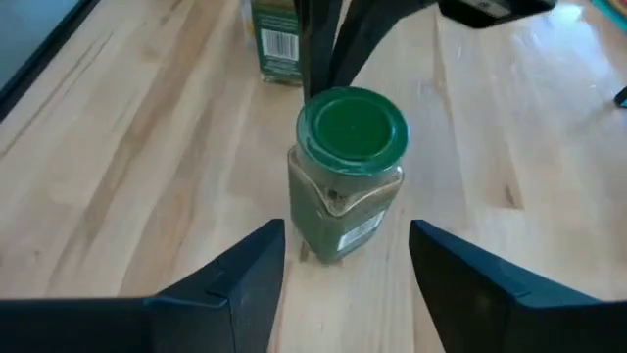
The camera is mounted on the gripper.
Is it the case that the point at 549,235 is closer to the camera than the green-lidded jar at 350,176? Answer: no
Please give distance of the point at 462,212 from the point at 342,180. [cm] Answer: 15 centimetres
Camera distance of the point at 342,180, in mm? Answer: 117 millimetres
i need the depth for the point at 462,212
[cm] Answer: 23 centimetres
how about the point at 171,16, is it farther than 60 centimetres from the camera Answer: no
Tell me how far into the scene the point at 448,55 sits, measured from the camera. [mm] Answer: 316 millimetres
